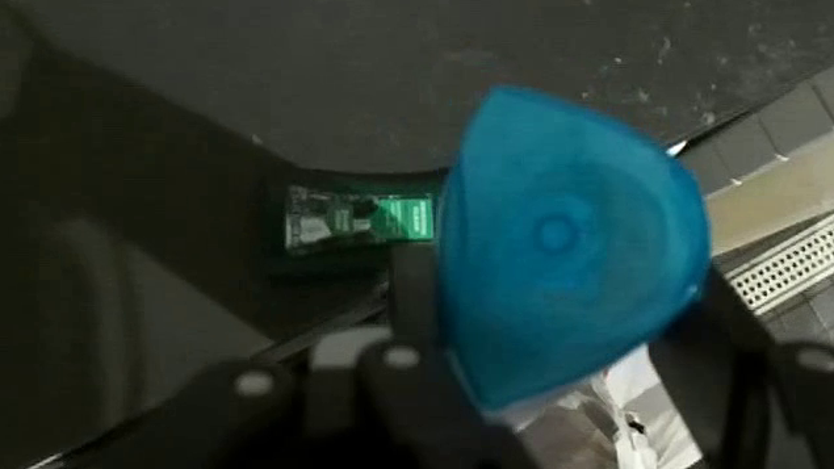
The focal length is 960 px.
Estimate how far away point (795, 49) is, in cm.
48.6
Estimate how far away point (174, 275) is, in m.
0.444
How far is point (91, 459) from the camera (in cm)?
45.4
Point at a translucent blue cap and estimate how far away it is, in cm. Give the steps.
Position in the image: (570, 210)
Edges: (514, 403), (613, 121)
Span in pixels = sqrt((613 - 514)^2 + (403 - 121)^2) = 299 px
Real span: about 4.9 cm
Distance = focal length * real span / span in pixels = 960 * 4.9 / 299 = 15.7 cm
